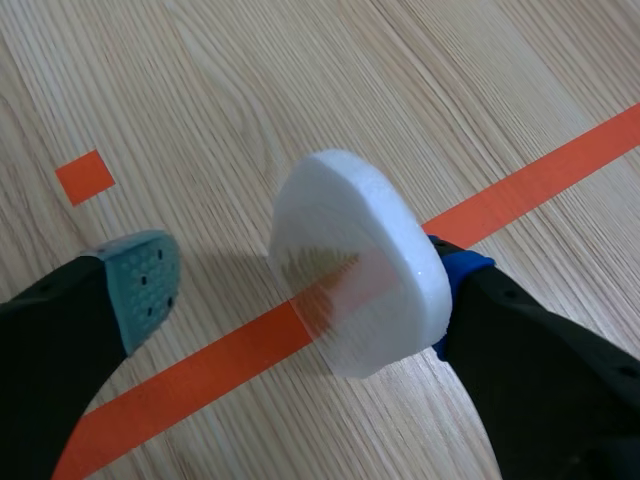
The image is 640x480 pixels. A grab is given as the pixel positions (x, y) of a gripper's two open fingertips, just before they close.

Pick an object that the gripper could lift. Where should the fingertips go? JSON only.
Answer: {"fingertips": [[246, 298], [449, 219]]}

